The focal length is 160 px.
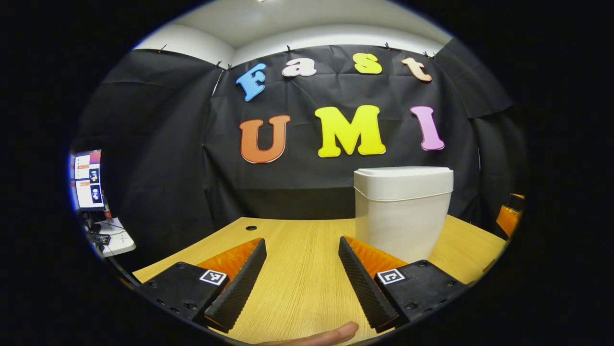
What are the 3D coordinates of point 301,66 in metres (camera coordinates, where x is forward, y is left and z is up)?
(0.742, 0.032, 0.793)

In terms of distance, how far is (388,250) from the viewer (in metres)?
0.240

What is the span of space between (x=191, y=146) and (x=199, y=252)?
64.7cm

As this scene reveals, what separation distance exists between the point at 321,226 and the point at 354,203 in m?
0.218

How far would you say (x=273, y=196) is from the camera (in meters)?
0.753

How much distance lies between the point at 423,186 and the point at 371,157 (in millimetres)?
526

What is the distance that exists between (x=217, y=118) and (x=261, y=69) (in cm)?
47.3

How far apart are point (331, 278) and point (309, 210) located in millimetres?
470

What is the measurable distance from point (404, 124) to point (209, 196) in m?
1.184

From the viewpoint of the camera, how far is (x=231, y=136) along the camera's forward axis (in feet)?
2.513

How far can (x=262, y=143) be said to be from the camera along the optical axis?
0.757 m

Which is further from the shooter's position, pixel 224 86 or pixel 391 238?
pixel 224 86

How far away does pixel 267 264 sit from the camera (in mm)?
350

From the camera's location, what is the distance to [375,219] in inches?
9.26

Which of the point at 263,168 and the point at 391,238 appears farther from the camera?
the point at 263,168

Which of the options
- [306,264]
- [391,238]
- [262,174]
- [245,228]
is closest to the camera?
[391,238]

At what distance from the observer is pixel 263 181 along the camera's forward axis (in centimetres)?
75.1

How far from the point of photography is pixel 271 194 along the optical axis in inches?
29.62

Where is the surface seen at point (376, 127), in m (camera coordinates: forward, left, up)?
(0.689, -0.359, 0.284)

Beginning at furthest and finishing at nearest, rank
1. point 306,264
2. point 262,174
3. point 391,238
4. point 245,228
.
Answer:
point 262,174 → point 245,228 → point 306,264 → point 391,238

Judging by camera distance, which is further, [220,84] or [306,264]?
[220,84]

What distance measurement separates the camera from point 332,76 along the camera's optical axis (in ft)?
2.390

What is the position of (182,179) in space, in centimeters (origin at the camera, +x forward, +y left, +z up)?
(62.0, 65.9, -2.2)
